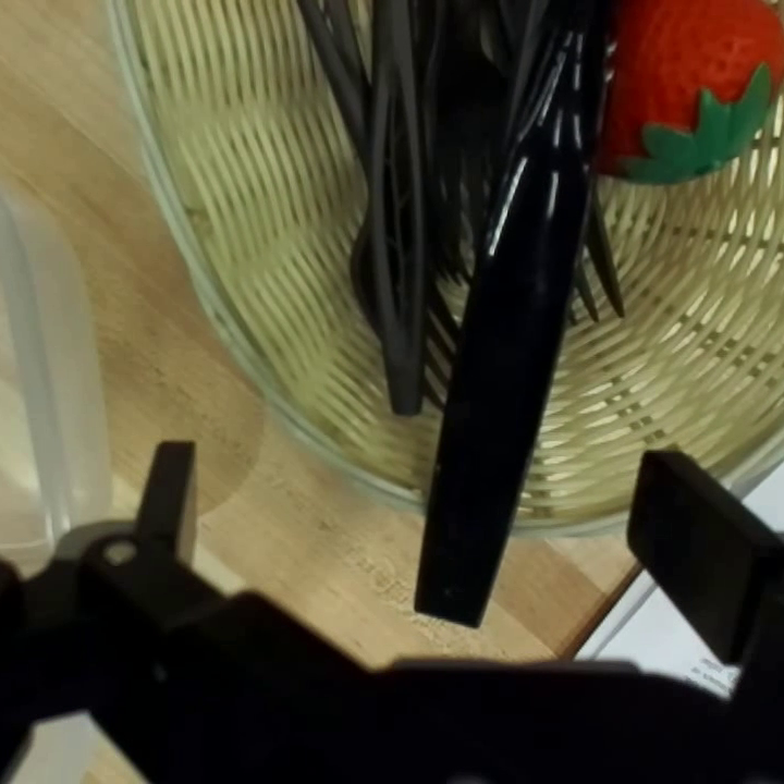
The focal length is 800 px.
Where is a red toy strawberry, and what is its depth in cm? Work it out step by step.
Position in the image: (700, 61)
Endpoints: (613, 81), (773, 99)
Apparent size = √((773 - 613)² + (99 - 81)²) = 161 px
True size ≈ 3.3 cm
Depth = focal length × true size / apparent size = 800 × 3.3 / 161 = 16.4 cm
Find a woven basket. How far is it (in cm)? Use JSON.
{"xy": [768, 252], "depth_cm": 18.9}
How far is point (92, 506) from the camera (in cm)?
25.4
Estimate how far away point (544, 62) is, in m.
0.163
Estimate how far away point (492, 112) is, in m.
0.194
